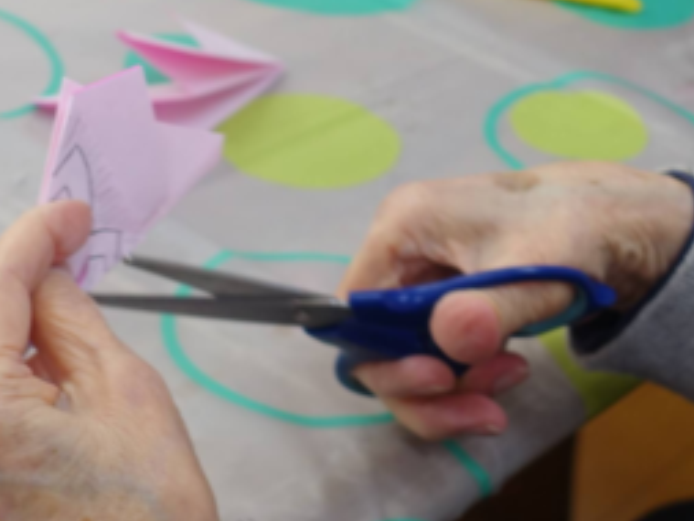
Operator: Given 1000 millimeters, is the pink origami piece located at (x=201, y=78) nearer the camera than that?
Robot: Yes
Operator: the depth at the blue-handled scissors located at (x=357, y=313)? Report lengths in mm.
Robot: 695 millimeters
Operator: What depth does the camera see the spot at (x=434, y=409) at? Report lengths in mm.
Robot: 695 millimeters
Operator: Find the difference in distance from the camera, the spot at (x=349, y=20) versus the spot at (x=333, y=385). Report lengths in mm.
Robot: 149 millimeters
